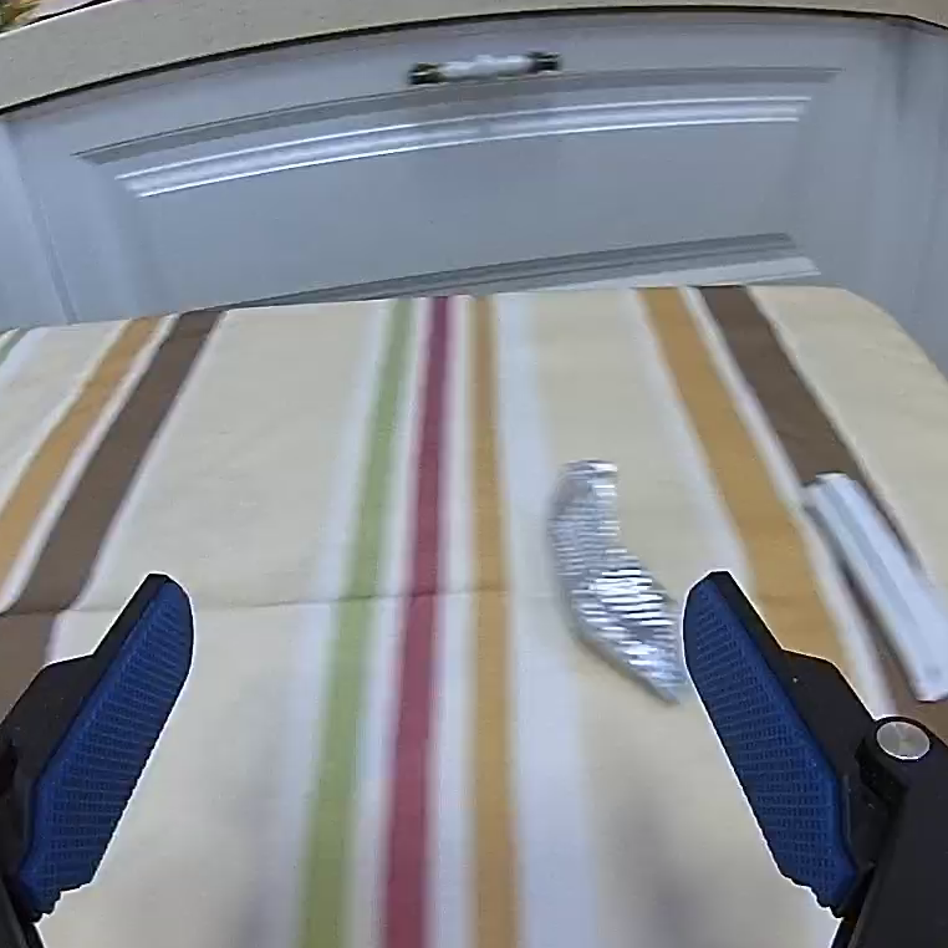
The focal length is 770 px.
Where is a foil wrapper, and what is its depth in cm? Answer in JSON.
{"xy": [621, 608], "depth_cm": 20.7}
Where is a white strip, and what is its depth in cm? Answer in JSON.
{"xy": [911, 608], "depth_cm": 19.5}
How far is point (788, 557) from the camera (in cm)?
22.8
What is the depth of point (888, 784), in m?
0.065
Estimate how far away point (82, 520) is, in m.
0.277
